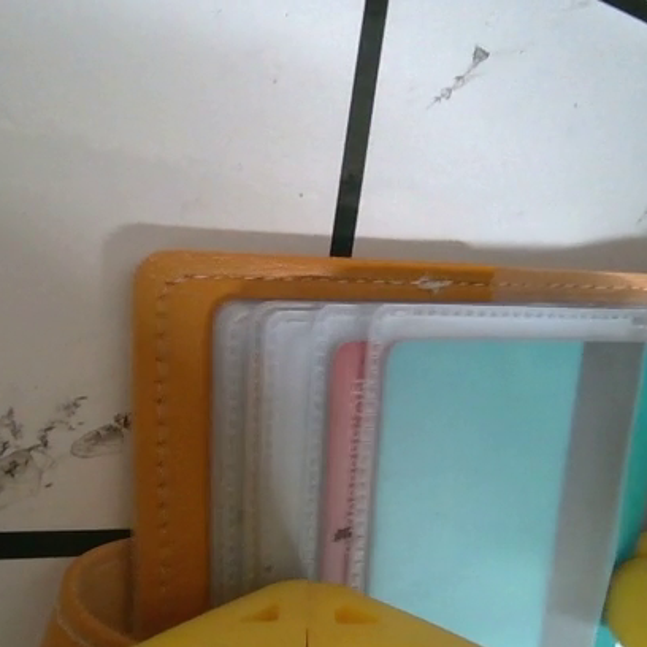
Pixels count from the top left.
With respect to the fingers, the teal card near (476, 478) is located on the right.
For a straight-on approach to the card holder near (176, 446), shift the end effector 18 mm to the left and 27 mm up.
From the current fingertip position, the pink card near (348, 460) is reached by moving 6 mm to the right, 22 mm up and 8 mm forward.
